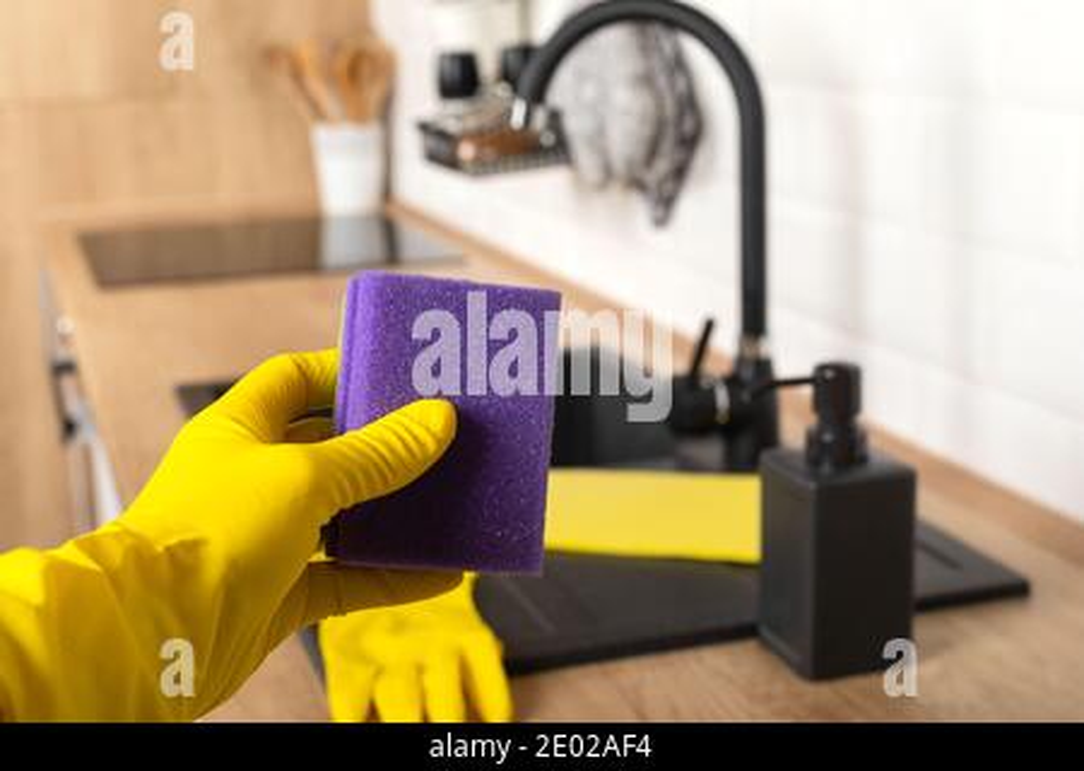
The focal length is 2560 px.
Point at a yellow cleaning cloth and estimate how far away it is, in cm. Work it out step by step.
Position in the image: (656, 514)
Edges: (548, 509), (760, 521)
Span in pixels = √((760 − 548)² + (521 − 509)²) = 212 px
Real span ≈ 13.4 cm
Depth = focal length × real span ÷ span in pixels = 2560 × 13.4 ÷ 212 = 161.8 cm
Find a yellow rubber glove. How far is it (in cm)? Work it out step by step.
Position in the image: (415, 663)
Edges: (323, 663), (499, 663)
Span in pixels = 499 − 323 = 176 px
Real span ≈ 9.3 cm
Depth = focal length × real span ÷ span in pixels = 2560 × 9.3 ÷ 176 = 135.3 cm
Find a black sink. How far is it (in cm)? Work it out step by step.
Position in the image: (656, 584)
Edges: (186, 410), (1024, 591)
Span in pixels = √((1024 − 186)² + (591 − 410)²) = 857 px
Real span ≈ 49.7 cm
Depth = focal length × real span ÷ span in pixels = 2560 × 49.7 ÷ 857 = 148.5 cm
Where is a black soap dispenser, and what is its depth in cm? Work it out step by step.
Position in the image: (834, 540)
Edges: (834, 675), (837, 365)
Span in pixels = √((837 − 834)² + (675 − 365)²) = 310 px
Real span ≈ 16.6 cm
Depth = focal length × real span ÷ span in pixels = 2560 × 16.6 ÷ 310 = 137.1 cm
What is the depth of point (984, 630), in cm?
143.8
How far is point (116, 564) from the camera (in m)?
1.027
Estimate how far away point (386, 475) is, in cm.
108.3
